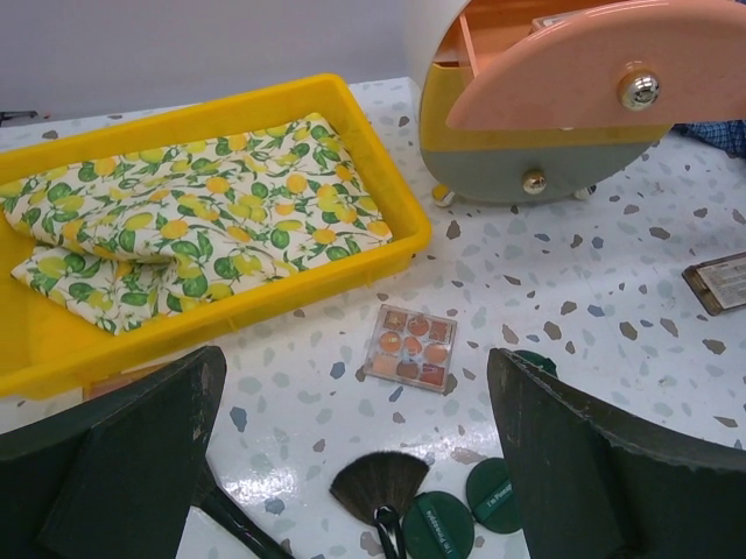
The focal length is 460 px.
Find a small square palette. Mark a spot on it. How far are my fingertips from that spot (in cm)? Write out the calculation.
Where the fingertips would meet: pixel (355, 358), depth ~ 14.8 cm
Small square palette: pixel (410, 349), depth ~ 39.2 cm
Forward = object depth - fingertip depth = 39.2 - 14.8 = 24.4 cm
Right of the fingertips ~ 3.4 cm
Down from the fingertips ~ 3.3 cm
Distance = sqrt(forward**2 + right**2 + down**2) = sqrt(24.4**2 + 3.4**2 + 3.3**2) = 24.9 cm
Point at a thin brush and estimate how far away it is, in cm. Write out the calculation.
Location: (377, 488)
Edges: (330, 489), (408, 509)
Size in pixels = sqrt((408 - 330)**2 + (509 - 489)**2) = 81 px
Physical size ~ 5.9 cm
Depth = focal length * physical size / size in pixels = 460 * 5.9 / 81 = 33.5 cm
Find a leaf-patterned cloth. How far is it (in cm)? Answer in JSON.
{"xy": [154, 233], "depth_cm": 37.2}
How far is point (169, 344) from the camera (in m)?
0.376
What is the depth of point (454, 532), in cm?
32.4
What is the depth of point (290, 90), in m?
0.486
